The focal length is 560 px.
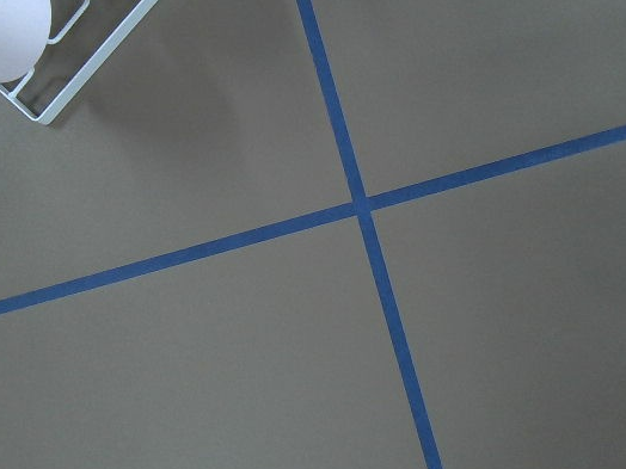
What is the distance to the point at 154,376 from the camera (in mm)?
396

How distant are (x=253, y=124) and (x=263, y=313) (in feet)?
0.437

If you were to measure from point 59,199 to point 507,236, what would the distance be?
0.318 meters

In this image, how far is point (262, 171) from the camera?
0.391 m

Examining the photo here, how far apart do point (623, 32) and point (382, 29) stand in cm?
16.1

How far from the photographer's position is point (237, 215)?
392 mm

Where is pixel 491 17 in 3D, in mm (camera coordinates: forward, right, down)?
(380, 122, -149)

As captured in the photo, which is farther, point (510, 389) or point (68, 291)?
point (68, 291)

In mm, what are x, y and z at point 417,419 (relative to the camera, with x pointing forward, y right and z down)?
(381, 72, 127)

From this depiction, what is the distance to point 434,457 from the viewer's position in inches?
14.97

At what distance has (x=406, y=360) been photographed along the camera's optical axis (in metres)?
0.382

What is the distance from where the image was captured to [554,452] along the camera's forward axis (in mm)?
374

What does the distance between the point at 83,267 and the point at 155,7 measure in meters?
0.195

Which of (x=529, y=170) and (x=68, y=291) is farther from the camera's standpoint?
(x=68, y=291)

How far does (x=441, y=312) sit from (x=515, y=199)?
0.091 metres

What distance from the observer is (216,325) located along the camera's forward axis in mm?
393

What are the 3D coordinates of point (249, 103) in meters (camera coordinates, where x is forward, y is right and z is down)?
(0.392, -0.045, -0.093)

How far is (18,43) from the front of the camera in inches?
11.95

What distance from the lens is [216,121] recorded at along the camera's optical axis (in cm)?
39.4

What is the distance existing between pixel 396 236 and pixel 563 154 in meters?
0.125
